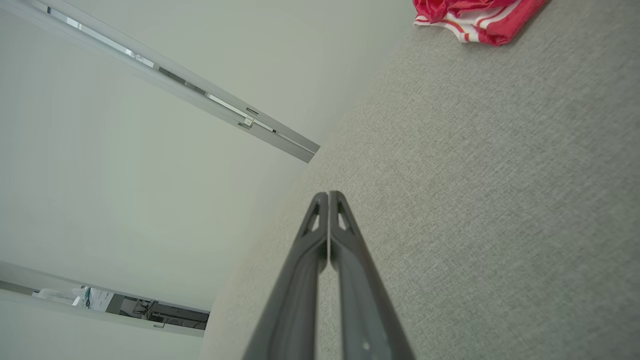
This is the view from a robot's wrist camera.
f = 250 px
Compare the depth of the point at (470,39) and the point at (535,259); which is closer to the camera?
point at (535,259)
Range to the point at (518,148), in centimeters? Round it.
15
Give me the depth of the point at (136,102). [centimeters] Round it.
67
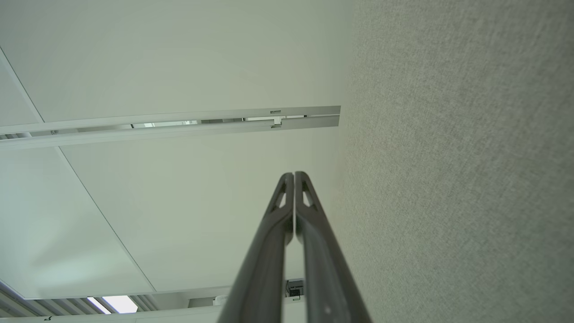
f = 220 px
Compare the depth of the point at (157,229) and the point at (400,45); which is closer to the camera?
point at (400,45)
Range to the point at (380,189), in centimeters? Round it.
25
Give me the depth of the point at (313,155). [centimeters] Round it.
85
